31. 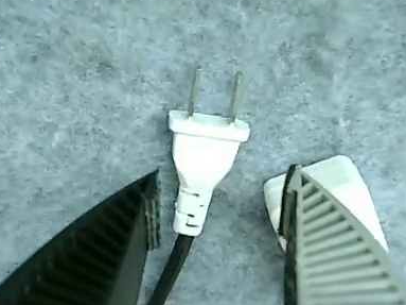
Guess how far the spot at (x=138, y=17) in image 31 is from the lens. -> approximately 136 mm
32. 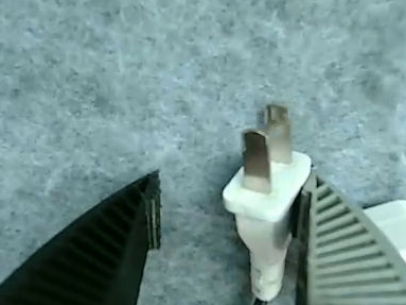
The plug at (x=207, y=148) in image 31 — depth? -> approximately 143 mm
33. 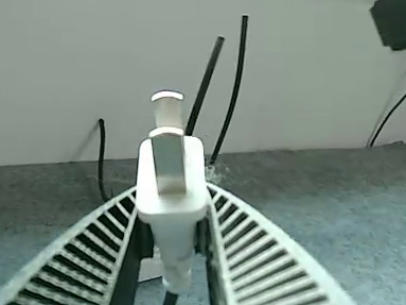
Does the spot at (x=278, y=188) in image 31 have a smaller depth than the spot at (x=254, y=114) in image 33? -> yes
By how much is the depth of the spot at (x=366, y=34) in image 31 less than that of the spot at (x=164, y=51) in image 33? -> 315 mm
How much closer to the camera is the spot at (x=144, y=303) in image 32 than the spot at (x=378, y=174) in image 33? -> 460 mm
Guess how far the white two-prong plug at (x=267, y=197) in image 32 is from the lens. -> approximately 118 mm
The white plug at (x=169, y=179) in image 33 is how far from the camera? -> approximately 115 mm
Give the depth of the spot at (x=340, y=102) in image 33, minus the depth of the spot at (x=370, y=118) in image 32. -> 480 mm
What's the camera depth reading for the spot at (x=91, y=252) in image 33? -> approximately 102 mm
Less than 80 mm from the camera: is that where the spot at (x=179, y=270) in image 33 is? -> no
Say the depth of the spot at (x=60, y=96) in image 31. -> approximately 143 mm
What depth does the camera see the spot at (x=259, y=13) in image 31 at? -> approximately 138 mm
